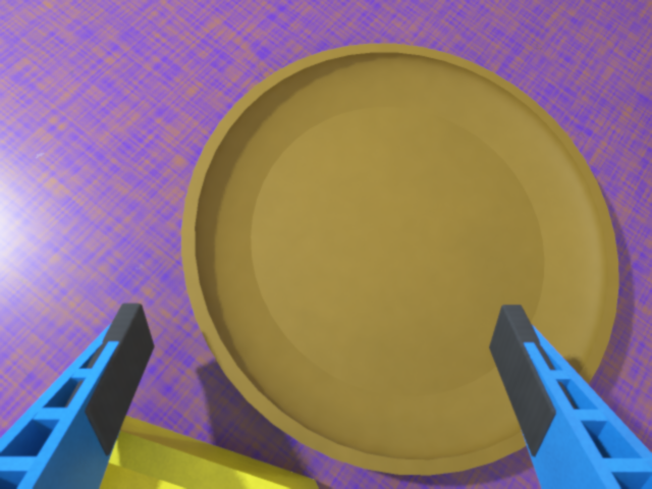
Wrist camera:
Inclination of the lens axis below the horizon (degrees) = 73 deg
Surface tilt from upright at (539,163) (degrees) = 68 deg
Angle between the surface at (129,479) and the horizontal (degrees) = 0 deg
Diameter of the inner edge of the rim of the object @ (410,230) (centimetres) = 15.4 cm
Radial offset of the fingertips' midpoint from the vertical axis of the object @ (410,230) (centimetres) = 5.0 cm
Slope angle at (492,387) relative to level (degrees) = 17 deg
